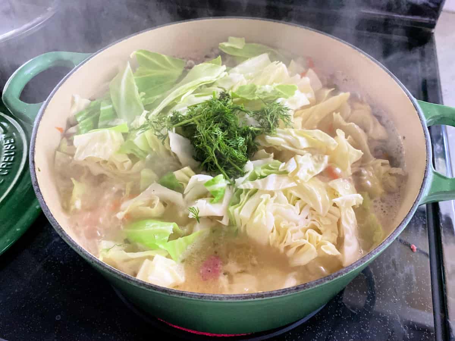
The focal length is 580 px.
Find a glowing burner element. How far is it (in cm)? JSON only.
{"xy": [203, 332], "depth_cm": 41.2}
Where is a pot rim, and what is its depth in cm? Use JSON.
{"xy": [228, 297], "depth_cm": 34.2}
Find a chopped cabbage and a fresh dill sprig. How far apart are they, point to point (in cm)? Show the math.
Chopped cabbage: at (298, 141), depth ≈ 44.8 cm
Fresh dill sprig: at (221, 132), depth ≈ 43.6 cm
Offset across the image ≈ 6.0 cm
Depth offset = 44.8 − 43.6 = 1.2 cm
Distance = √(offset across the image² + depth offset²) = √(6.0² + 1.2²) = 6.1 cm
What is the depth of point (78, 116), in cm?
48.8
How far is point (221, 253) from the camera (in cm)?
41.5
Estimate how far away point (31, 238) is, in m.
0.466
